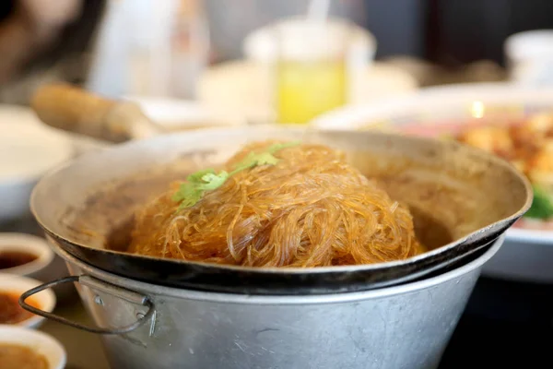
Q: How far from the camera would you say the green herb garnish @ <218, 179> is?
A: About 420 millimeters
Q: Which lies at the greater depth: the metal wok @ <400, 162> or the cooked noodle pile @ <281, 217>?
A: The metal wok
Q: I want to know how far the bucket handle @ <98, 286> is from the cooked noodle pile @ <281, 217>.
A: About 82 millimeters
